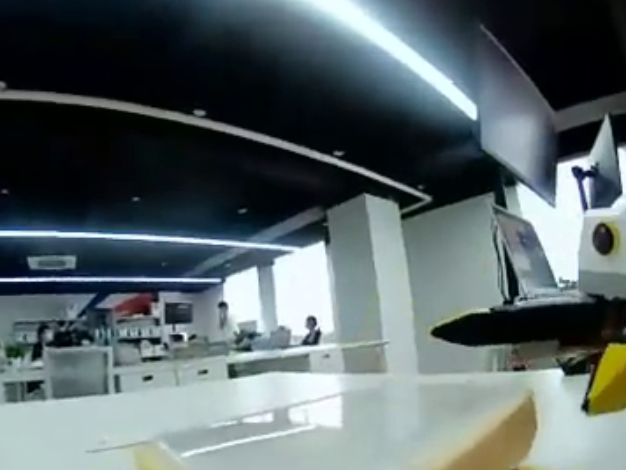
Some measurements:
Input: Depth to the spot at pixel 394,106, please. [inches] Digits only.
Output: 131.9
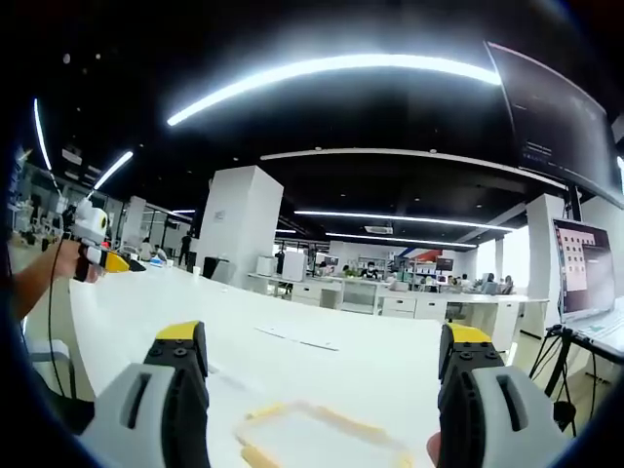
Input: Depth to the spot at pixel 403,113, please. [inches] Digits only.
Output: 79.2
